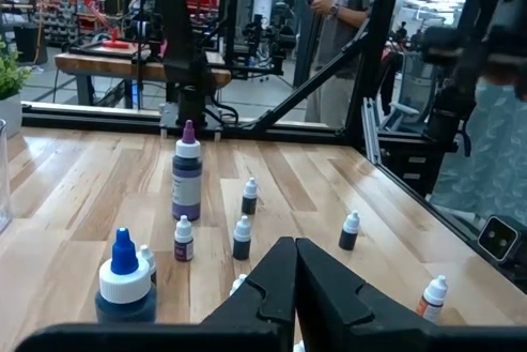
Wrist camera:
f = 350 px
If pixel size alone were used to judge real size, would that method underestimate or overestimate the blue-tipped bottle at (126, 295) relative to the small bottle at (183, 230)?
Overestimate.
Ranked by vertical place in the image, with rank 1 nearest the top edge, which of the small bottle at (183, 230) or the blue-tipped bottle at (126, 295) has the lower-numbered rank?
The small bottle.
Suppose the small bottle at (183, 230) and a cup placed at the exact middle of the image trade positions. Which way does the small bottle at (183, 230) travel, left or right?
Right.
Hooking the small bottle at (183, 230) and towing it rightward across the picture would take it which way, toward the centre or away from the centre?
Toward the centre.
